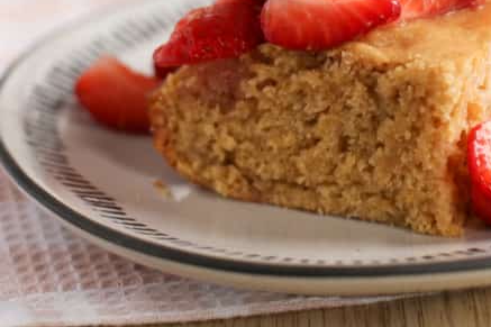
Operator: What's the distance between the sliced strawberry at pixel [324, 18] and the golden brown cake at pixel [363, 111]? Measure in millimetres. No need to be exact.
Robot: roughly 28 mm
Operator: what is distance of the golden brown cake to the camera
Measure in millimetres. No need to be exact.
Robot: roughly 617 mm
